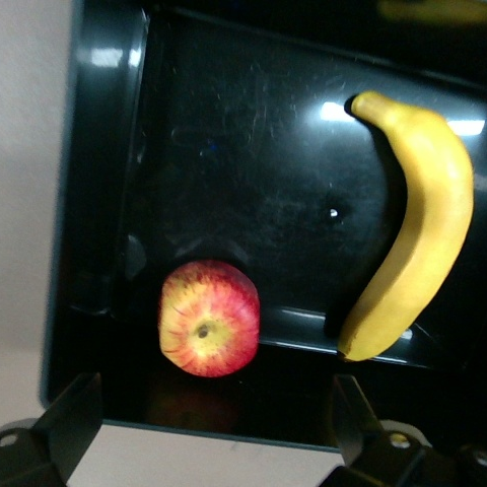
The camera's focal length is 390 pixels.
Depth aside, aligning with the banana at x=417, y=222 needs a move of 0.129m right and 0.070m up.
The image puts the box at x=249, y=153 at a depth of 0.273m.
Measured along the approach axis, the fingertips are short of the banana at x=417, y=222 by 0.107m.
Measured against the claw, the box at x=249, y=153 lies right.
